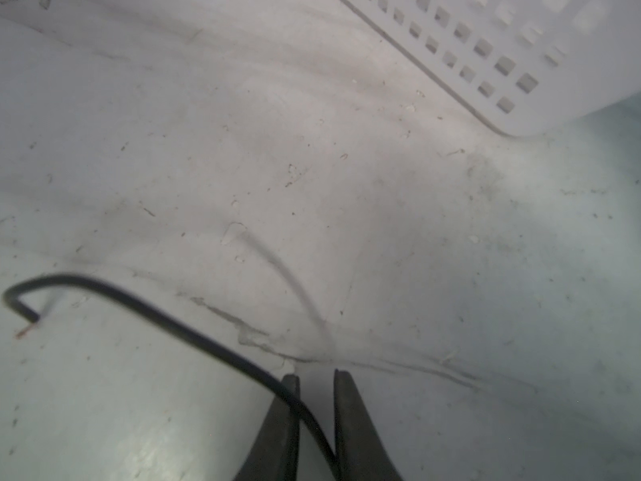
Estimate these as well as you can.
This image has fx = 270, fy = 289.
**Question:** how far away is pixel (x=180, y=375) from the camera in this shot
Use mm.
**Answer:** Estimated at 99mm.

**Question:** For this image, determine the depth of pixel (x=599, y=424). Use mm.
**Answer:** Looks like 109mm.

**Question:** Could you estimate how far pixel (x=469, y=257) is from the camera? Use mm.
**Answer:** 121mm from the camera.

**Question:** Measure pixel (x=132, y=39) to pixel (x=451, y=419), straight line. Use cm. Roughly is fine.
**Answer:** Just about 22cm.

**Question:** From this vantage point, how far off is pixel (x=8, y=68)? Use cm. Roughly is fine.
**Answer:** Around 12cm.

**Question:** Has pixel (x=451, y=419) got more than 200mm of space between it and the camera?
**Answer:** No.

